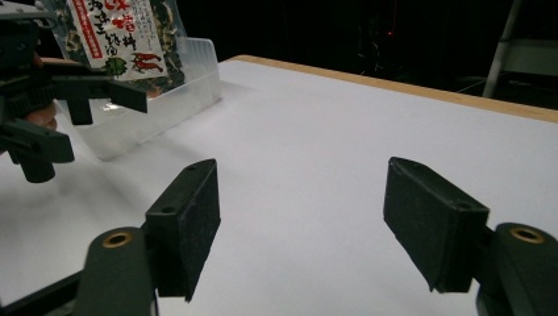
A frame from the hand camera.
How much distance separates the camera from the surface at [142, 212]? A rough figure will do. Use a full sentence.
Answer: Relative to the camera, the surface at [142, 212] sits at a depth of 278 mm.
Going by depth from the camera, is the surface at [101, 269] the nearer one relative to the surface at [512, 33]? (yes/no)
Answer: yes
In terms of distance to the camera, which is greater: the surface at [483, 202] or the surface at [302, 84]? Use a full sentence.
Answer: Looking at the surface at [483, 202] and the surface at [302, 84], the one further back is the surface at [302, 84].
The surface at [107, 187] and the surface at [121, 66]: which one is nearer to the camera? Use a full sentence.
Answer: Of the two, the surface at [107, 187] and the surface at [121, 66], the one nearest the camera is the surface at [107, 187].
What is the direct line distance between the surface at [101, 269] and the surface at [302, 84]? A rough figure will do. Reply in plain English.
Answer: Straight-line distance, the surface at [101, 269] to the surface at [302, 84]: 457 mm.
